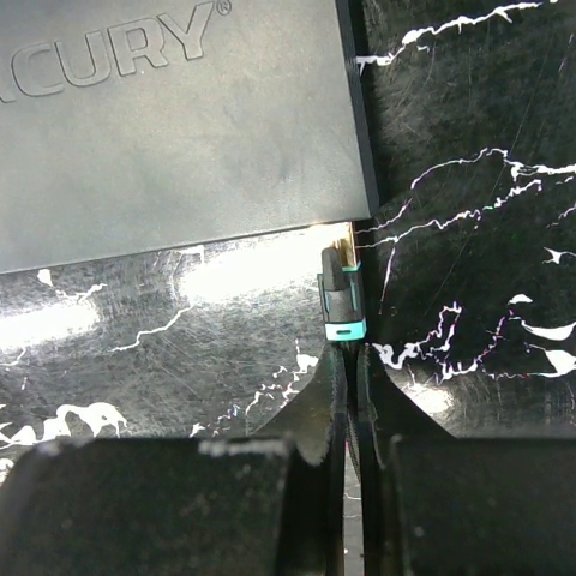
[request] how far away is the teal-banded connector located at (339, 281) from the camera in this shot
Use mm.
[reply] 132 mm
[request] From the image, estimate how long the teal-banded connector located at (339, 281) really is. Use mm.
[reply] 28 mm
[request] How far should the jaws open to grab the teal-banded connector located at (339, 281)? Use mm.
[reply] 12 mm
